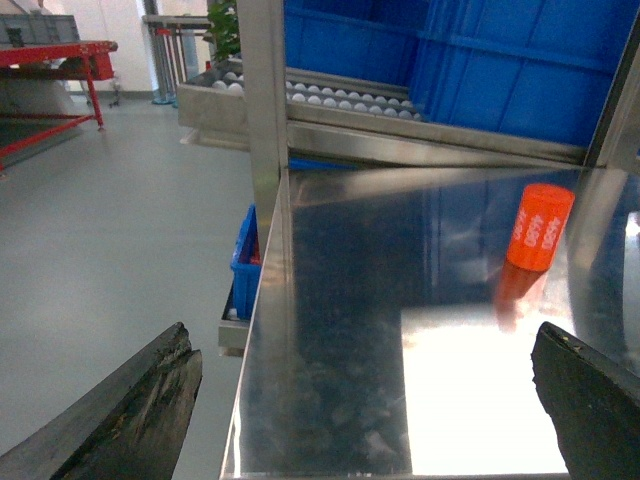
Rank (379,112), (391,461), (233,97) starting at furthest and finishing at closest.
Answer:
(379,112) > (233,97) > (391,461)

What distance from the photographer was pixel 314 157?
75.4 centimetres

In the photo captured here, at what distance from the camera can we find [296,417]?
0.270m

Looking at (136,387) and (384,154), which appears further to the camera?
(384,154)

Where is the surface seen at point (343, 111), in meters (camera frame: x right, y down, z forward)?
(0.029, -0.247, 0.727)

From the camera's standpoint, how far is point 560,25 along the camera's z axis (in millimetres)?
693

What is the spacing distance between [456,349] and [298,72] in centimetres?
98.3

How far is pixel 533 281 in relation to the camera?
416mm

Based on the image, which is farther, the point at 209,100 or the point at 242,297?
the point at 242,297

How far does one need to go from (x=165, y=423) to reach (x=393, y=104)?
1.058m

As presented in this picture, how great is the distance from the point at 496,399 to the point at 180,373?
263mm

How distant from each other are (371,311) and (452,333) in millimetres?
74

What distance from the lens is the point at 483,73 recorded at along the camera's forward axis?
737mm

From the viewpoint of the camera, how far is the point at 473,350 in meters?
0.330

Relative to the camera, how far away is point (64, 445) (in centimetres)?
6.2

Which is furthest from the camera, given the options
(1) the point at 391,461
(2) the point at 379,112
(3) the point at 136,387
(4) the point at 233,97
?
(2) the point at 379,112

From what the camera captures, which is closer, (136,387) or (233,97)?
(136,387)

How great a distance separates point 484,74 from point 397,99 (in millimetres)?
398

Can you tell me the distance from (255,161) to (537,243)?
46.9 centimetres

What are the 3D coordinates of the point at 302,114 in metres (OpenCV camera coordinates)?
(-0.045, -0.240, 0.724)

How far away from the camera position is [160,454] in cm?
8.3

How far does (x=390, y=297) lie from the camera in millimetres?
393

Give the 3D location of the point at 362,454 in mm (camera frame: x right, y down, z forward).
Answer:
(22, 129, 248)
